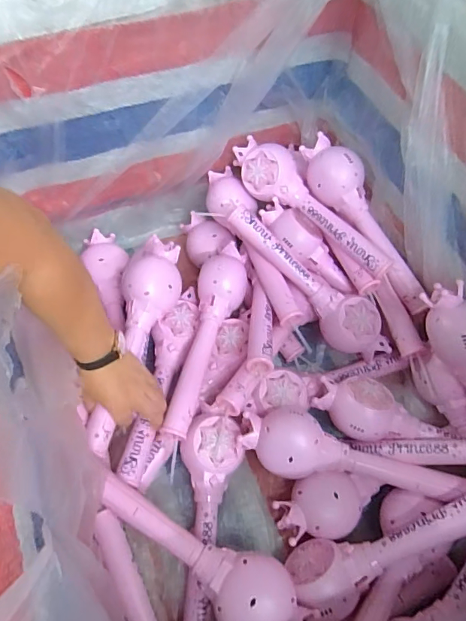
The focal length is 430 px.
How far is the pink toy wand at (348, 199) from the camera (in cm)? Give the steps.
Opposite edges: (301, 145), (425, 308)
True size ≈ 31.3 cm
Size in pixels = sqrt((425 - 301)^2 + (308 - 145)^2) = 205 px
Depth = focal length * true size / size in pixels = 430 * 31.3 / 205 = 65.7 cm
